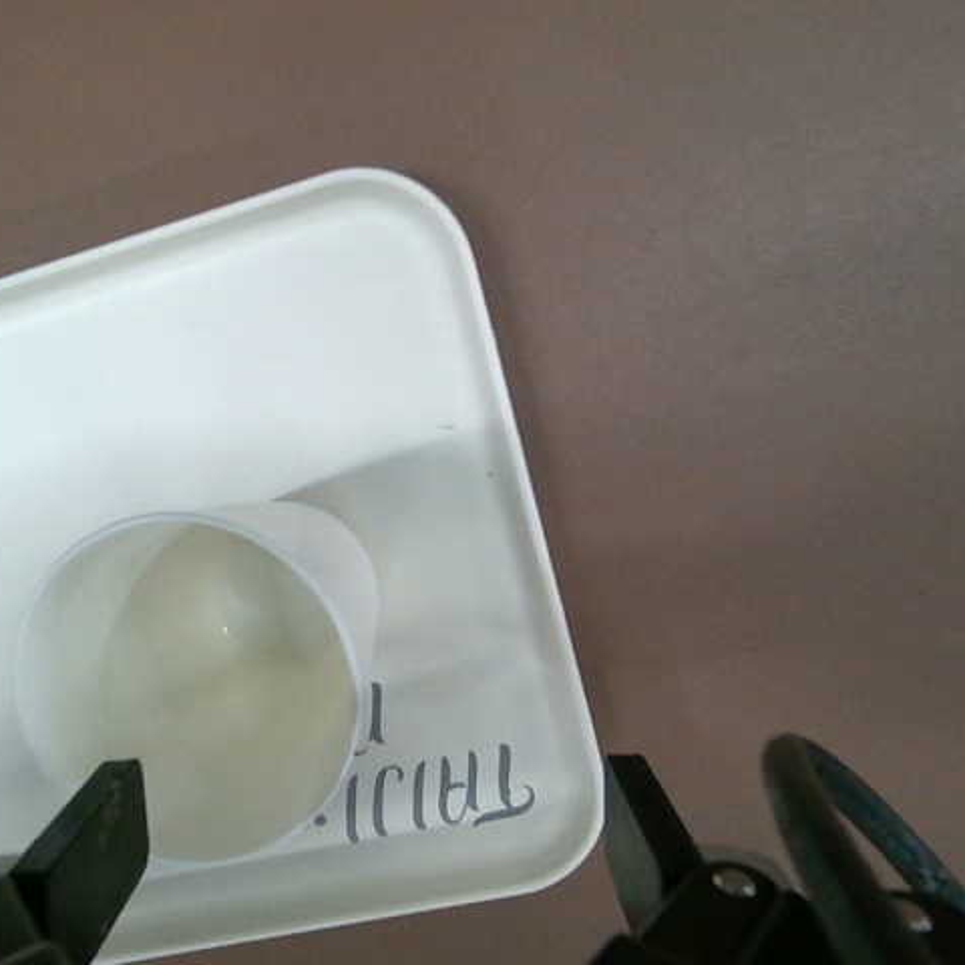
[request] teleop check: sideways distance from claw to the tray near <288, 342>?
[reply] Left by 2.9 centimetres
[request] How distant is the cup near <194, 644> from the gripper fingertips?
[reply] 9.4 centimetres
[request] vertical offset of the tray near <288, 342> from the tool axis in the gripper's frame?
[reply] Up by 9.4 centimetres
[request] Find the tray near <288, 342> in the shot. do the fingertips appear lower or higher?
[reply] Lower
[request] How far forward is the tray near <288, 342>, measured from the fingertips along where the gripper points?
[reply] 8.1 centimetres
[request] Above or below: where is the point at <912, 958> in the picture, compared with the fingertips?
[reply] Below
